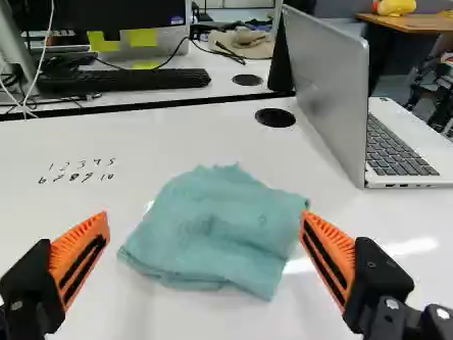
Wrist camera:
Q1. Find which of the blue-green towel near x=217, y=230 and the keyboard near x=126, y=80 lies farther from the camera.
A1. the keyboard

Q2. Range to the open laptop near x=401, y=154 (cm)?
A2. 41.3 centimetres

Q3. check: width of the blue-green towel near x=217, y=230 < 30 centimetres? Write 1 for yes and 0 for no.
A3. 1

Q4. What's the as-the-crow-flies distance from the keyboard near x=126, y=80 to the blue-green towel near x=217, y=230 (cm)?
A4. 50.9 centimetres

